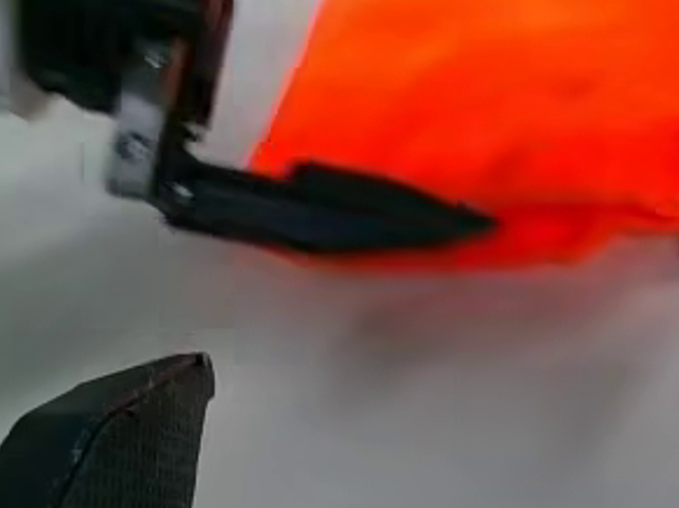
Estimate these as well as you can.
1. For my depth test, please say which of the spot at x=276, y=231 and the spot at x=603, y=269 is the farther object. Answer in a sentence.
Between the spot at x=276, y=231 and the spot at x=603, y=269, the more distant from the lens is the spot at x=603, y=269.
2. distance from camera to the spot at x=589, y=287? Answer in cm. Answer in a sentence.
The spot at x=589, y=287 lies at roughly 24.9 cm from the camera.
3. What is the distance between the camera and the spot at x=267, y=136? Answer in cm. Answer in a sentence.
The camera sees the spot at x=267, y=136 at a depth of 29.9 cm.
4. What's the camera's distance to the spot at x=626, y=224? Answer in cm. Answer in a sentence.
From the lens, the spot at x=626, y=224 is about 25.5 cm away.
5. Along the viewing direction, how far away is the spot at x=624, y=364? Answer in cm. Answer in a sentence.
The picture puts the spot at x=624, y=364 at a depth of 22.7 cm.
